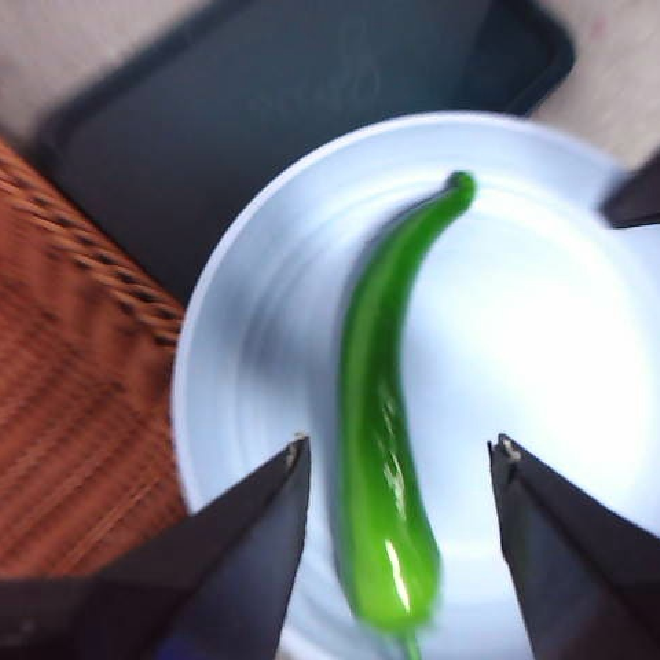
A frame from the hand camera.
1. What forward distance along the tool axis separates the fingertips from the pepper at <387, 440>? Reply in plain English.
To be level with the pepper at <387, 440>, the gripper must still advance 2.8 inches.
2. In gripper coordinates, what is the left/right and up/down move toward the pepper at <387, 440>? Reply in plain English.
To line the gripper up with the pepper at <387, 440> in its own frame, it should move 0.2 inches left and 1.5 inches down.
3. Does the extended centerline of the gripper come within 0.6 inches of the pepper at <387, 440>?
No.
